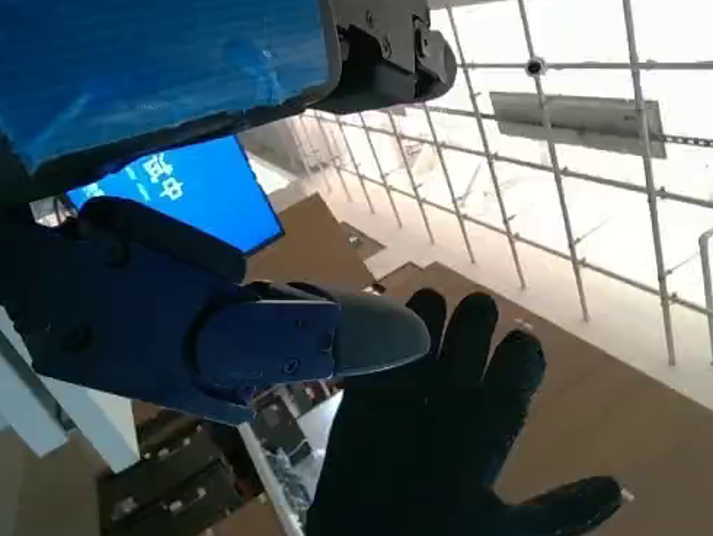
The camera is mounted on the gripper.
range to point (259, 214): 1.33 m
point (166, 440)–point (220, 159) distance: 2.54 m
depth reading for point (697, 329): 3.14 m
point (95, 420) depth from viewpoint: 0.99 m
point (697, 329)–point (111, 527) distance: 3.25 m
camera depth of point (220, 159): 1.25 m
real distance point (259, 214) to point (95, 420): 0.57 m
